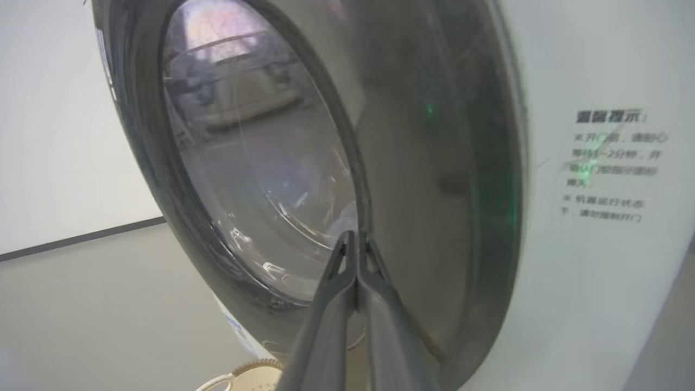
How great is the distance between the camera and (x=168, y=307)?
2.706ft

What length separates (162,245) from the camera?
3.956ft

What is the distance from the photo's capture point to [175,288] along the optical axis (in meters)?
0.91

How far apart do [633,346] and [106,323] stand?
3.827ft

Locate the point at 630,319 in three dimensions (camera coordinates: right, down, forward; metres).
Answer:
(0.111, 0.049, 0.096)

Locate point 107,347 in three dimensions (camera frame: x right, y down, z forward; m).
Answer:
(-0.669, 0.431, 0.705)

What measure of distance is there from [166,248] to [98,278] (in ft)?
0.87

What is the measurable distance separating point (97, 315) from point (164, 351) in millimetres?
388

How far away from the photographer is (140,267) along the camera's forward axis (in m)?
1.06

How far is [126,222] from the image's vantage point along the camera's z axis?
1.38 metres

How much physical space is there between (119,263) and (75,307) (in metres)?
0.25

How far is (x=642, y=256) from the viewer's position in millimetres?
80

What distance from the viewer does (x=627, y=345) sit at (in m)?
0.10

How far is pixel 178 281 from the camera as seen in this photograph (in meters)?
0.93

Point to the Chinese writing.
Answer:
(608, 162)
